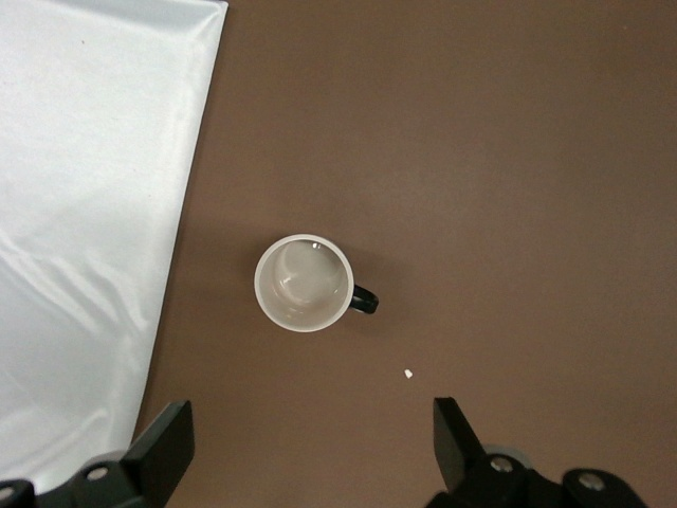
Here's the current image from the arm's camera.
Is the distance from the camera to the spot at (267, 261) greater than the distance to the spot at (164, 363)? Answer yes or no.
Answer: No
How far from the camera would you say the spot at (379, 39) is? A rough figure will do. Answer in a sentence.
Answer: The camera is 452mm from the spot at (379, 39).
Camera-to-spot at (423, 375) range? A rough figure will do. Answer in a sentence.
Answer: The camera is 486mm from the spot at (423, 375).
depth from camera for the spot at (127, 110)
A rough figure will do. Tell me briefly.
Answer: Roughly 460mm.
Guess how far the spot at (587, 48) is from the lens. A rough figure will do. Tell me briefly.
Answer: Around 451mm.
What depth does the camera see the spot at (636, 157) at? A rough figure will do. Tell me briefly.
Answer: 461mm, roughly.
